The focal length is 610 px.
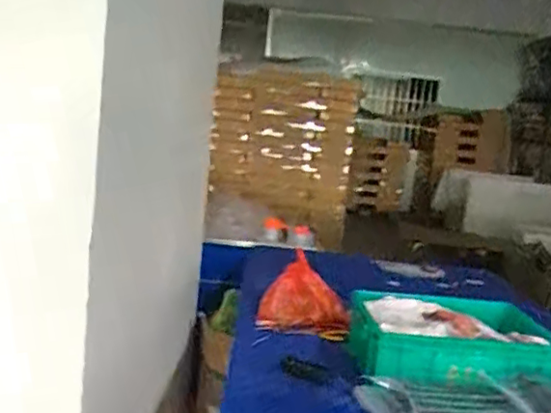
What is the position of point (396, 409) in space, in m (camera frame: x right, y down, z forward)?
(0.224, 0.378, 1.125)

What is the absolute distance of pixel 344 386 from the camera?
45.88 inches

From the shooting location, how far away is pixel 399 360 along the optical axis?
3.814 ft

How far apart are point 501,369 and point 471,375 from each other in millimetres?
60

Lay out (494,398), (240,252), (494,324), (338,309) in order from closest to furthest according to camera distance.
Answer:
(494,398)
(494,324)
(338,309)
(240,252)

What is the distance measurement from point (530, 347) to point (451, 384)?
0.197 m

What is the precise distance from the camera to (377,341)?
1.161 meters

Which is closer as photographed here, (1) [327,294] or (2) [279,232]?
(1) [327,294]

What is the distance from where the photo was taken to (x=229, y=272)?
2.249 meters

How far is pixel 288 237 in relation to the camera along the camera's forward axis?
7.504 ft

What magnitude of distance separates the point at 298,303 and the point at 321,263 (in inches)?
33.87

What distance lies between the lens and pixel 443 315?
137.8cm

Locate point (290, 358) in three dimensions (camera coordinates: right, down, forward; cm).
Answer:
(3.3, 32.7, 131.0)

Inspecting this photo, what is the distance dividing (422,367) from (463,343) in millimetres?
100

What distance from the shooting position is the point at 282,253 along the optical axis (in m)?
2.283

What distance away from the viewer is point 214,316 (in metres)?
1.950

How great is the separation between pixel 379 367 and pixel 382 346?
38mm

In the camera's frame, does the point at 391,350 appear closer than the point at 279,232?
Yes

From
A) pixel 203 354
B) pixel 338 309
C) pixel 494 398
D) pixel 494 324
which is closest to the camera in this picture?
pixel 494 398

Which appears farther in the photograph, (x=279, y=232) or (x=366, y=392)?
(x=279, y=232)

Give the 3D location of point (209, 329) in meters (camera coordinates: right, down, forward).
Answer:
(-0.210, 0.395, 1.960)

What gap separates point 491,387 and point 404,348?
0.589 ft

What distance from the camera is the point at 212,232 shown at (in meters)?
2.376
